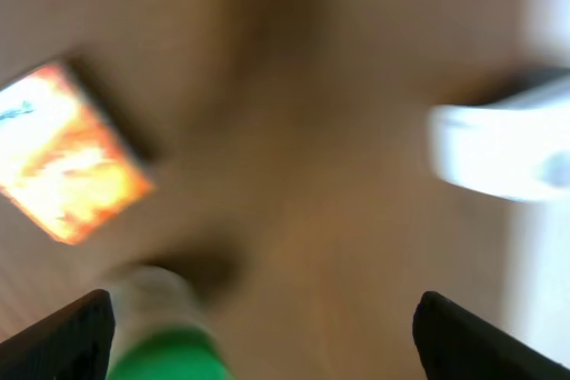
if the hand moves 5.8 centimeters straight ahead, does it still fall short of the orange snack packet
yes
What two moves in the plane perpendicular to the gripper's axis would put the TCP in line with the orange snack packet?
left 11.3 centimeters, then up 1.3 centimeters
